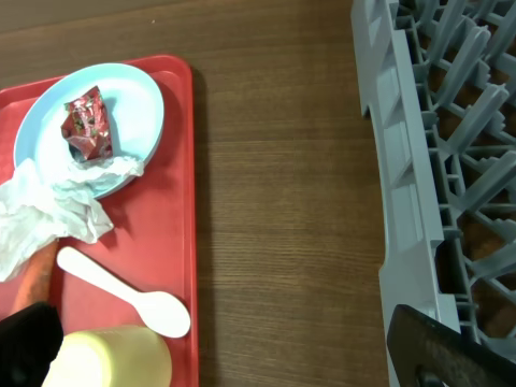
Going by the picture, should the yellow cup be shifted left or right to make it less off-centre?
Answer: right
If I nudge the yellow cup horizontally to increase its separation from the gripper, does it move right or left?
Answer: left
